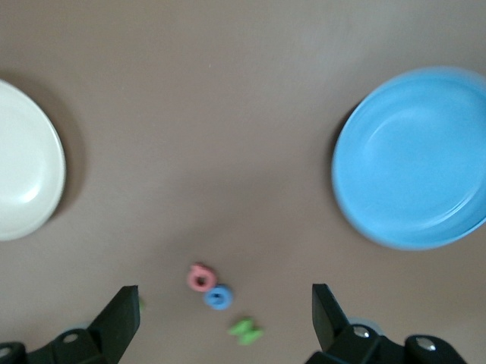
Input: The gripper tips — how far from the cream plate at <23, 174>? Tell me briefly.
Output: I'd put it at 13.8 inches.
Input: Along the gripper's pointing direction, how far is the fingertip plane from the blue plate at <414, 159>? Tell me briefly.
Output: Approx. 7.4 inches.
Input: Do we move right or left to line up with the blue plate at <414, 159>? Tell me briefly.
Output: For the blue plate at <414, 159>, it's right.
